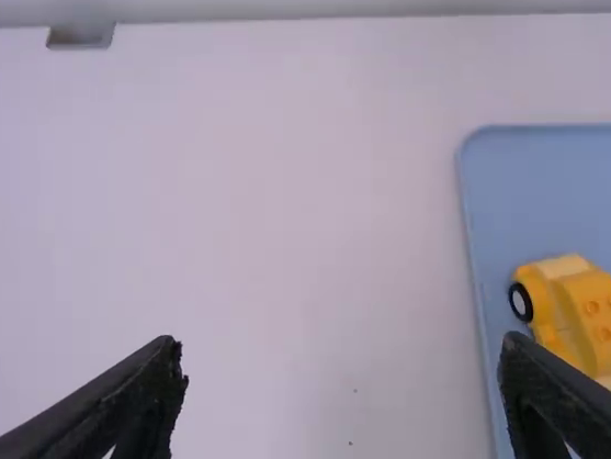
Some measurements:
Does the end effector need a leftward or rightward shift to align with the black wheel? right
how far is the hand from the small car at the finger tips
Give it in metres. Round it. 0.23m
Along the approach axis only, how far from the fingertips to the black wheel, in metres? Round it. 0.17m
